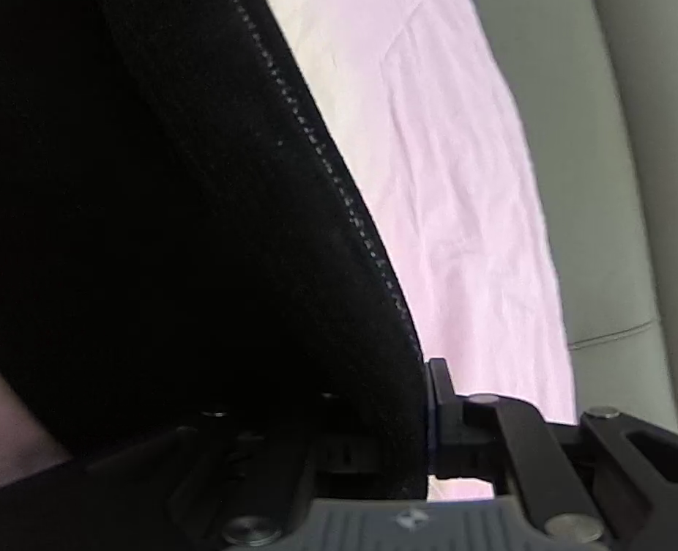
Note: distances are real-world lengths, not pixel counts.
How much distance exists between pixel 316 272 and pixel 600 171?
3.194 ft

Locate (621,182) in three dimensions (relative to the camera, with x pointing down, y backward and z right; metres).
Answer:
(-0.171, -0.913, 0.523)

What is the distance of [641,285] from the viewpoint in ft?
3.004

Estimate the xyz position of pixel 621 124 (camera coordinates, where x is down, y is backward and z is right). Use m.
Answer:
(-0.287, -0.913, 0.532)

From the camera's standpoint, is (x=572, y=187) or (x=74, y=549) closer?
(x=74, y=549)

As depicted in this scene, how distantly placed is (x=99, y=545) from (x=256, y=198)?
52mm

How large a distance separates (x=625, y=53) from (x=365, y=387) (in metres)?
1.069

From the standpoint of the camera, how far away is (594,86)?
0.902 meters

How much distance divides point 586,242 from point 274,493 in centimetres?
97.1

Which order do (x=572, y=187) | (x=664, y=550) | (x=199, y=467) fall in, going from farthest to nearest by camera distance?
(x=572, y=187) > (x=199, y=467) > (x=664, y=550)

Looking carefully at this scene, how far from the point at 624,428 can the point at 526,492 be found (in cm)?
2.9

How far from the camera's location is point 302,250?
0.082m

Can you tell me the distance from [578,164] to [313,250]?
0.960 m

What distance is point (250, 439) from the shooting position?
0.086 m

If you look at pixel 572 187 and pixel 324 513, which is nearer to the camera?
pixel 324 513

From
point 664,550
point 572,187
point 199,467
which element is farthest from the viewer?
point 572,187

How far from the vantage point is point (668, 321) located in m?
0.918

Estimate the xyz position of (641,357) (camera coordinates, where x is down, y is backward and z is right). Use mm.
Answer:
(164, -924, 568)

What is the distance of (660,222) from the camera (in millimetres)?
908

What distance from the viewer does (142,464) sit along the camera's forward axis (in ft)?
0.244

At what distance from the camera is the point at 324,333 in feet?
0.284

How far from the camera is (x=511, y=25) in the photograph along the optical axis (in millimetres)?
919
